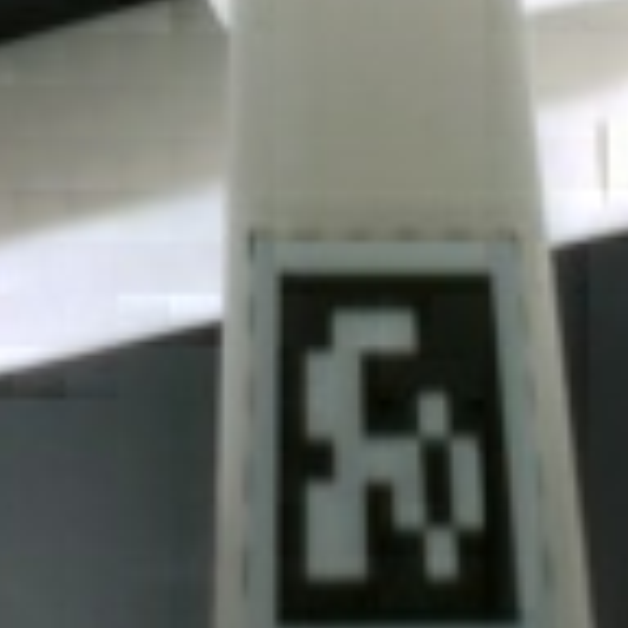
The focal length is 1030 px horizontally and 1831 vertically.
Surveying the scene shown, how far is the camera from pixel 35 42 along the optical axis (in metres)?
0.201

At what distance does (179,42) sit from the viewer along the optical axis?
192 millimetres

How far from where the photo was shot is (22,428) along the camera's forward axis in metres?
0.265

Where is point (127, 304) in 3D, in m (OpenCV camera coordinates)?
(-0.034, -0.001, 0.190)

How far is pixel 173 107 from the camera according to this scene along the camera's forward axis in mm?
186

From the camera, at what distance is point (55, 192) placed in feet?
0.610

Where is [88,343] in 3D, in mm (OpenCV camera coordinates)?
(-43, 3, 196)

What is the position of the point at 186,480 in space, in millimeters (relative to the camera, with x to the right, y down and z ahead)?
(-33, 25, 273)

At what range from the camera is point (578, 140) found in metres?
0.169

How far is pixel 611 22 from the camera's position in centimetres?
16.1

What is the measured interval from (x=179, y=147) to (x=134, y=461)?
0.098 metres

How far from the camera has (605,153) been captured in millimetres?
170

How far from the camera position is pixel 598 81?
6.46 inches
